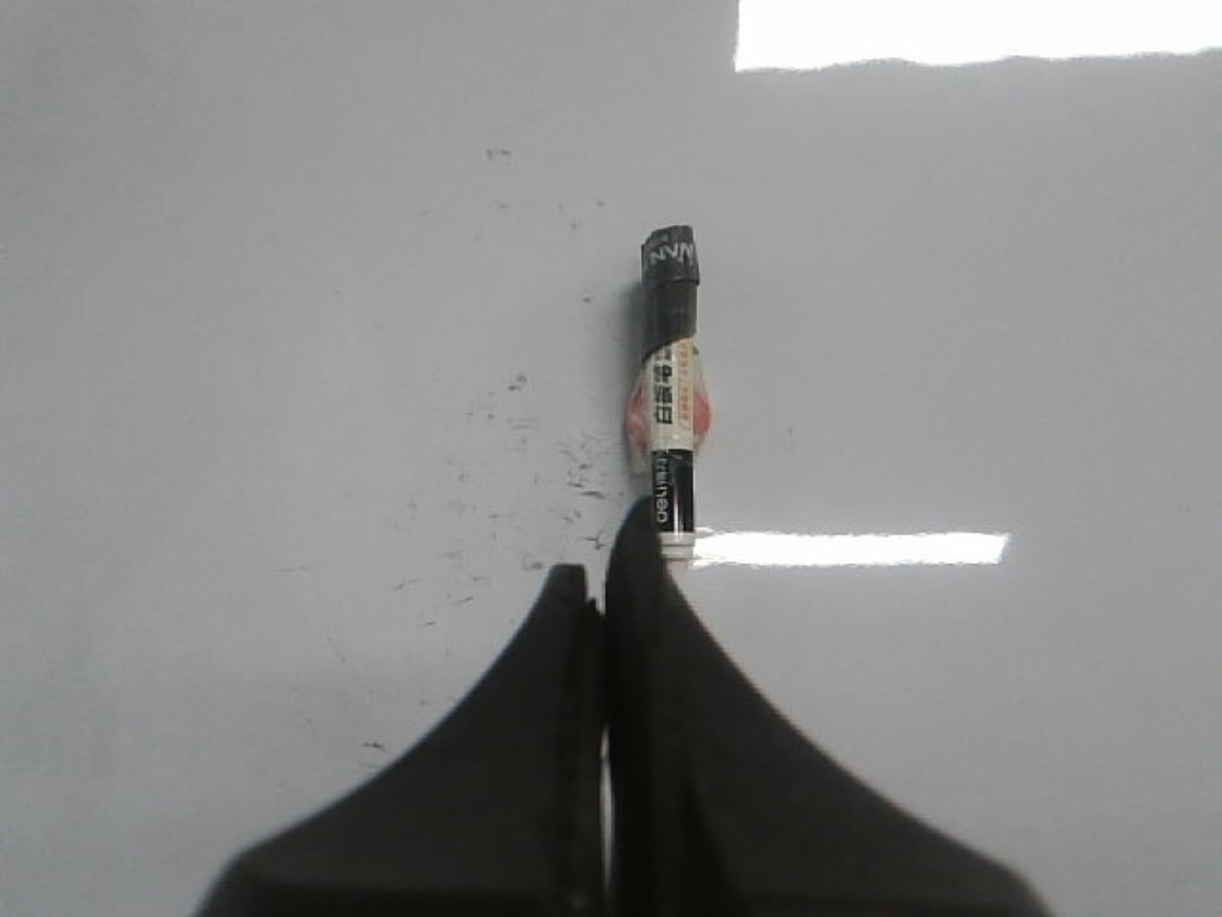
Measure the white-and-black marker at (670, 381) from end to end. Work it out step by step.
Actual size ~ 11.4 cm
Edges: (670, 228), (670, 558)
Size in the image = 558 - 228 = 330 px
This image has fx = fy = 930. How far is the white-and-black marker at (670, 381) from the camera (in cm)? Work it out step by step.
Distance = focal length * actual size / size in the image = 930 * 11.4 / 330 = 32.1 cm
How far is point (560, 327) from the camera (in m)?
0.351
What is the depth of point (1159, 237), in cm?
35.3
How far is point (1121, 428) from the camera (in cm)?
34.0
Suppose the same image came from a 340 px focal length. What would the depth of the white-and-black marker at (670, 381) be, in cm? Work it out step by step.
Distance = focal length * actual size / size in the image = 340 * 11.4 / 330 = 11.7 cm
